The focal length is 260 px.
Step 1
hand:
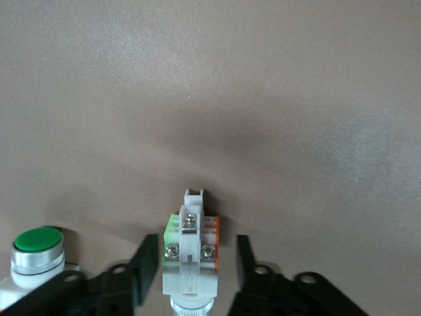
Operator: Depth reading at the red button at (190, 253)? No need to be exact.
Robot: 133 mm
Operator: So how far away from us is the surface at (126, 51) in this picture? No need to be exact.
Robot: 139 mm
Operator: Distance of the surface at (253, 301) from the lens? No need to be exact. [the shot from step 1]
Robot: 88 mm
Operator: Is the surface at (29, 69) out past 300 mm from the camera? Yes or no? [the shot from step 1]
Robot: no
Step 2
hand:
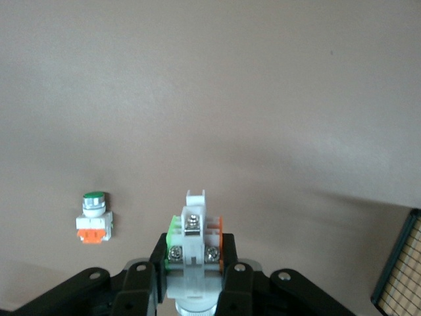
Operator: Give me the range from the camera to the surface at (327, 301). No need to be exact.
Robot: 94 mm
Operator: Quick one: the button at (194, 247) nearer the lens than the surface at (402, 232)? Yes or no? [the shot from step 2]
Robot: yes
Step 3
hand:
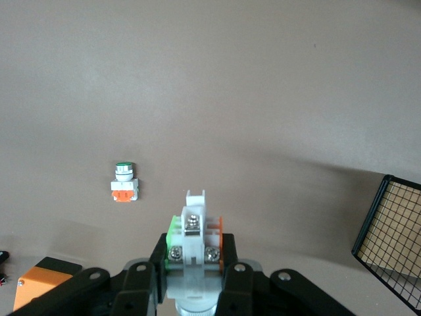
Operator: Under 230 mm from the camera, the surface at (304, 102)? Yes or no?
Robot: no
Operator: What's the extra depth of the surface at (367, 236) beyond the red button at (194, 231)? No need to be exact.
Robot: 319 mm
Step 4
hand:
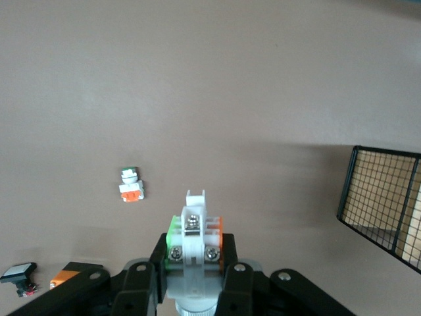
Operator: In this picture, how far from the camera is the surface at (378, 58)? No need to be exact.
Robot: 488 mm
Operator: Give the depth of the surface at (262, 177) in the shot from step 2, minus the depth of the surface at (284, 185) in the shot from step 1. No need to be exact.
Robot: 193 mm
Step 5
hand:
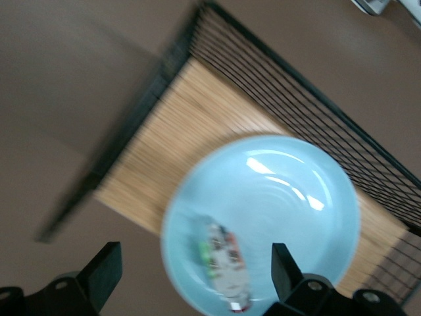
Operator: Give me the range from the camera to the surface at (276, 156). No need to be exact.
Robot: 226 mm
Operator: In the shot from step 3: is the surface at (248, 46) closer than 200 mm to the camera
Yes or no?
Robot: no
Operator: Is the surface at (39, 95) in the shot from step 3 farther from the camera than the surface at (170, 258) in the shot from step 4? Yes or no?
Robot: yes
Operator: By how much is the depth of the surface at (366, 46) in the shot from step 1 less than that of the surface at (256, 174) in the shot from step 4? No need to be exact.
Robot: 372 mm
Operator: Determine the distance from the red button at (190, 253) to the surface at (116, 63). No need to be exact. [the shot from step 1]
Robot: 111 mm
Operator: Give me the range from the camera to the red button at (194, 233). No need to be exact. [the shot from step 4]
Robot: 130 mm
